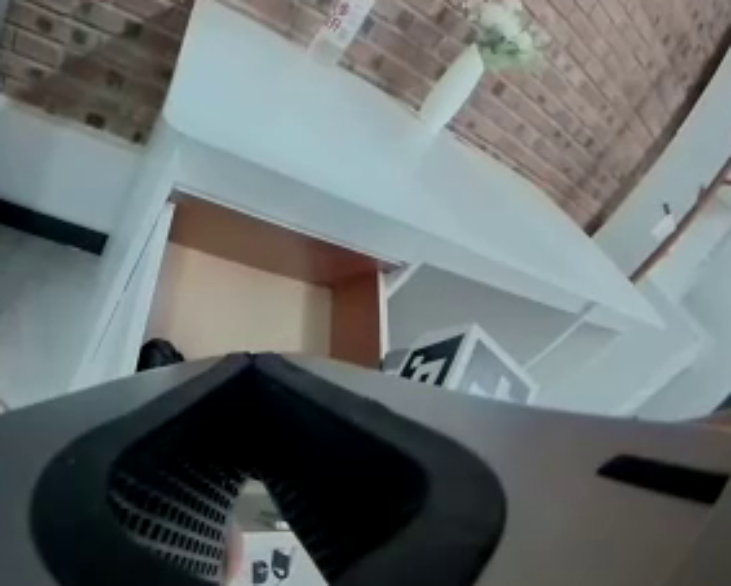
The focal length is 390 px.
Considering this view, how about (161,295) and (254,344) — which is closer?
(161,295)

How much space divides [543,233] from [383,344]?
1.464 ft

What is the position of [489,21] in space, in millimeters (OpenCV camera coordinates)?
(283, -511, 674)

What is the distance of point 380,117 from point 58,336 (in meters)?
0.799

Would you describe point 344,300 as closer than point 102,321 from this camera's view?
No

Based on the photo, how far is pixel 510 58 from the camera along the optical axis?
2.299 ft

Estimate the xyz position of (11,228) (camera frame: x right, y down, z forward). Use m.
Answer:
(-0.853, -0.101, 0.702)

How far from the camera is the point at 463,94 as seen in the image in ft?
2.508

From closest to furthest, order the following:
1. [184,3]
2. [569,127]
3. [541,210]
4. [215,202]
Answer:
[215,202] → [184,3] → [541,210] → [569,127]

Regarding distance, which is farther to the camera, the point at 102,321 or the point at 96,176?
the point at 96,176

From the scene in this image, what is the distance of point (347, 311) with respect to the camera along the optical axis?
0.535m

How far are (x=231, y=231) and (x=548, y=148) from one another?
118.7 cm

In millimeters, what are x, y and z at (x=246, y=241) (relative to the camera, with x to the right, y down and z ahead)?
(-127, -53, 412)

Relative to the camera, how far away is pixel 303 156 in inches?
11.75

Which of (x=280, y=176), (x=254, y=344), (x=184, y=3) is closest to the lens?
(x=280, y=176)

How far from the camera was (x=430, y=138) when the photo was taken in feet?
2.422

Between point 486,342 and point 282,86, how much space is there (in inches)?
13.75

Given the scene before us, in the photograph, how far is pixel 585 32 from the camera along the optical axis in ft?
3.071

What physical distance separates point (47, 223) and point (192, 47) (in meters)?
0.744

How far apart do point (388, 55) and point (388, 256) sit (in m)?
0.588

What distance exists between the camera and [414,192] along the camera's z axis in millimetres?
419

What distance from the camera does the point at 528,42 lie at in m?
0.672

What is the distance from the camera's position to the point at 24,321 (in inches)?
25.58
